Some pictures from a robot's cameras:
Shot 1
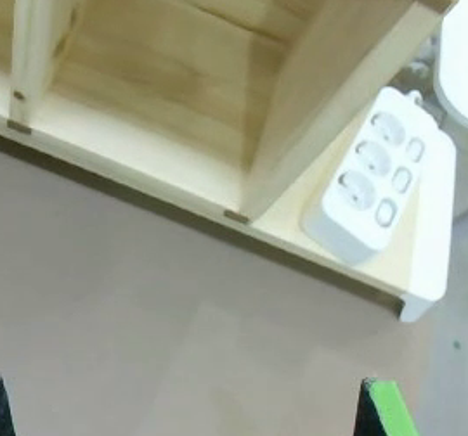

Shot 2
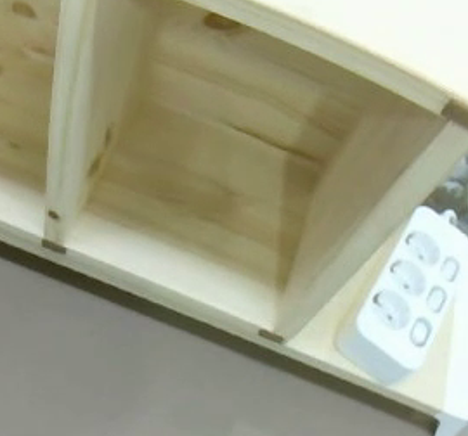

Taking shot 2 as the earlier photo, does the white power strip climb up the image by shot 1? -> Yes.
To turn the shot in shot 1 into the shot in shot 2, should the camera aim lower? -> No.
